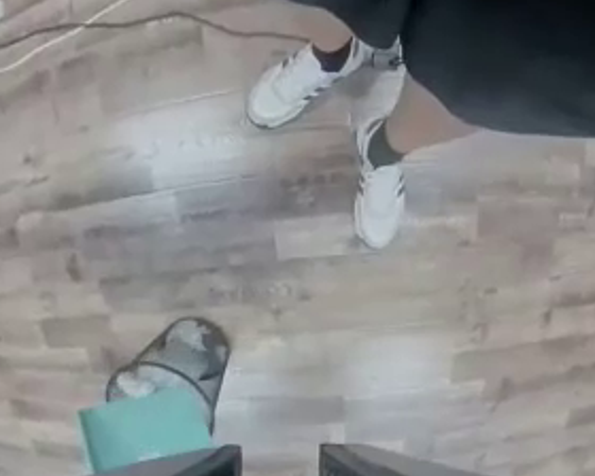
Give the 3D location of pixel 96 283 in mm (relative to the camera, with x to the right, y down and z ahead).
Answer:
(-539, 110, 764)

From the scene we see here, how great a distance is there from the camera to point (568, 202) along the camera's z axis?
0.734m

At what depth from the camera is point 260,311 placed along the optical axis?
77.8 centimetres

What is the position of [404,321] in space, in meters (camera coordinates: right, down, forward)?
(0.277, 0.209, 0.781)

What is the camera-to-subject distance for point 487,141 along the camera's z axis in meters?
0.717

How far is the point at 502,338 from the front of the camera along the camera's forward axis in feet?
2.588

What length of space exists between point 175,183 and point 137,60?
12.67 inches

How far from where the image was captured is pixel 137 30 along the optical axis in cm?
68.1

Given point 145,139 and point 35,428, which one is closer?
point 145,139

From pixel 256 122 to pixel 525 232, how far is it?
0.716 m

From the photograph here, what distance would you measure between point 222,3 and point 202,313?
75.9 cm

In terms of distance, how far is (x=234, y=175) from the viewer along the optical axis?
73.1 cm

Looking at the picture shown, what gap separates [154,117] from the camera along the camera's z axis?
0.710 meters

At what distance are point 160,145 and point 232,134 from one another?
17.4 cm

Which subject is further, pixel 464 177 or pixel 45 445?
pixel 45 445

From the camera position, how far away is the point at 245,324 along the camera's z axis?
2.568 ft
